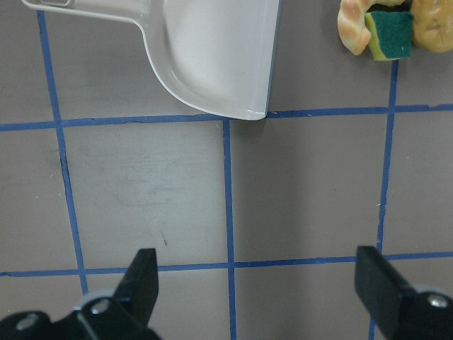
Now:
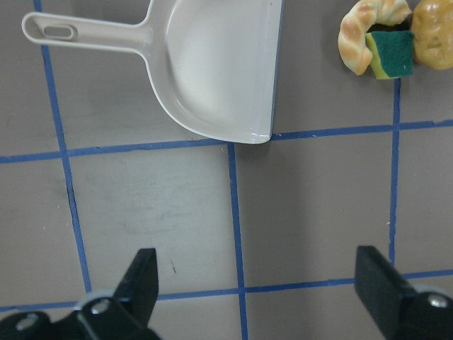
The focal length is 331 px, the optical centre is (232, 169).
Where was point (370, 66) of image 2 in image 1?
[368, 46]
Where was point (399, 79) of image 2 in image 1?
[397, 61]
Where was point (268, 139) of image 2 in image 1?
[264, 116]
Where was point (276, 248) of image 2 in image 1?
[267, 225]
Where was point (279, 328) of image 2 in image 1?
[266, 303]
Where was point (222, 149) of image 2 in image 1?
[217, 125]
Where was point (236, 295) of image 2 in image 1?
[226, 269]
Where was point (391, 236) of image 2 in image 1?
[380, 217]
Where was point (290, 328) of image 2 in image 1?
[277, 303]
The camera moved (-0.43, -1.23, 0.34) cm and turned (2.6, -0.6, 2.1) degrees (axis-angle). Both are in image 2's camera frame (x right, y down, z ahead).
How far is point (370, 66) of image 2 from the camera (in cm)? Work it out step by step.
In image 1: (368, 46)
Lens distortion: small
Without the rotation = (368, 46) rotated by (-2.6, 0.6, -2.1) degrees = (366, 57)
Parallax in y = 57 - 66 = -9 px, too small to triangulate
Depth ~ 45.7 cm
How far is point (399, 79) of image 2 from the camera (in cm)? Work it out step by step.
In image 1: (397, 61)
Lens distortion: small
Without the rotation = (397, 61) rotated by (-2.6, 0.6, -2.1) degrees = (395, 71)
Parallax in y = 71 - 79 = -8 px, too small to triangulate
Depth ~ 46.2 cm
